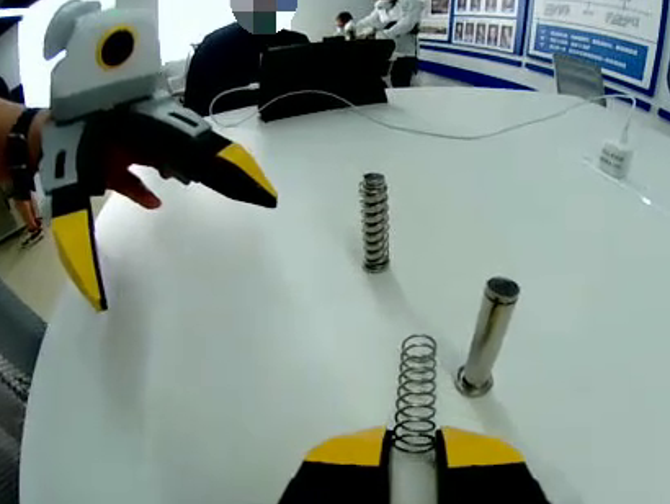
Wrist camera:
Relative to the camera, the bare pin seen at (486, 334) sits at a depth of 10.8 cm.
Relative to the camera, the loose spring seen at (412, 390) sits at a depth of 13.6 cm.
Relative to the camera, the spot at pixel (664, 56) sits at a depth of 102.0 cm.
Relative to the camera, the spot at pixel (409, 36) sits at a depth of 200.5 cm.
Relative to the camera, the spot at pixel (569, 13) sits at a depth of 157.7 cm.
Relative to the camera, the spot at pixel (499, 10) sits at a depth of 223.6 cm.
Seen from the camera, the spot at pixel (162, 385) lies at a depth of 14.9 cm.
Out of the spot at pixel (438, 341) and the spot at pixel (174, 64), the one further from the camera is the spot at pixel (174, 64).
